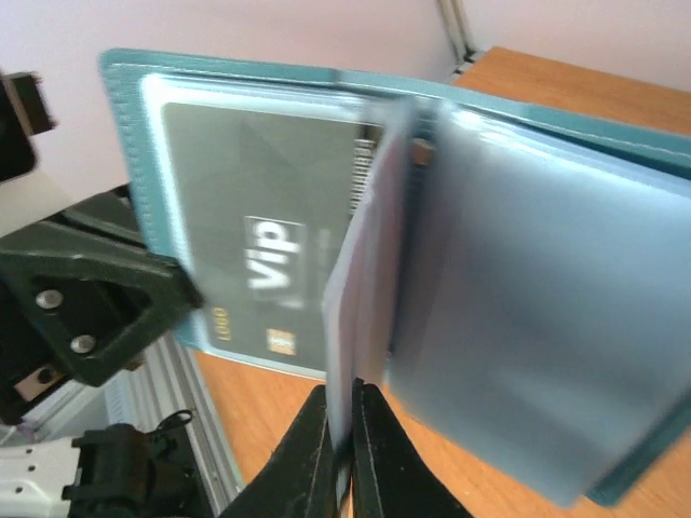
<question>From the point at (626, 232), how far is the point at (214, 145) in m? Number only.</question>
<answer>0.093</answer>
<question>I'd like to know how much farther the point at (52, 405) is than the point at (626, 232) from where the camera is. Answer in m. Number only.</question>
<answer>0.626</answer>
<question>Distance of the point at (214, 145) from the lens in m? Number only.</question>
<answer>0.102</answer>
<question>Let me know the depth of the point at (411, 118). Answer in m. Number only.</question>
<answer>0.095</answer>
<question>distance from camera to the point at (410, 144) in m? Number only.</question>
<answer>0.099</answer>
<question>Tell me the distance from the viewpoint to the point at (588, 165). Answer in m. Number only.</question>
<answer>0.084</answer>
